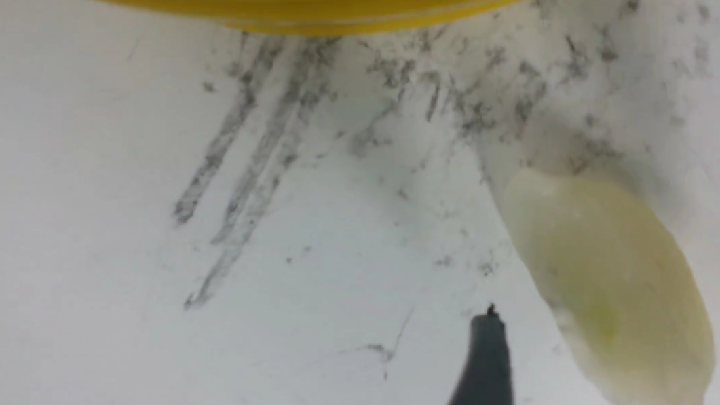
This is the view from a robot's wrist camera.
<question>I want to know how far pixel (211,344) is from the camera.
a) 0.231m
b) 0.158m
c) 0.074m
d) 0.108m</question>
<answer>b</answer>
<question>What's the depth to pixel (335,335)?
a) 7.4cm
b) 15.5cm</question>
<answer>b</answer>
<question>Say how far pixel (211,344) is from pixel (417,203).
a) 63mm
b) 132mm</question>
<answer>a</answer>
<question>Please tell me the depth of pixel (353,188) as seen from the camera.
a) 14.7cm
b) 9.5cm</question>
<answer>a</answer>
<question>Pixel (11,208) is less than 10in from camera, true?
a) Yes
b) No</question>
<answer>a</answer>
